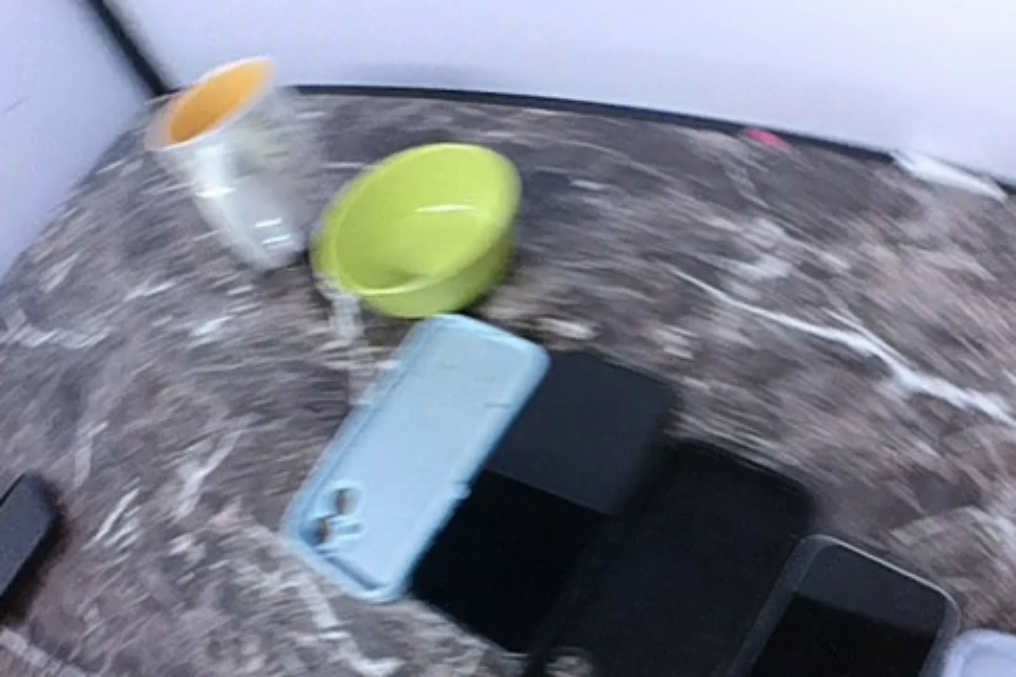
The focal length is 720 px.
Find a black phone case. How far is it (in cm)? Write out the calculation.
Position in the image: (577, 453)
Edge pixels: (466, 625), (630, 369)
Span in the image = √((630 − 466)² + (625 − 369)²) = 304 px
True span ≈ 14.3 cm
Distance = focal length × true span / span in the image = 720 × 14.3 / 304 = 33.9 cm
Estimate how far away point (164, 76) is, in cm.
74.1
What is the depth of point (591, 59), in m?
0.477
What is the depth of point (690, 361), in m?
0.352
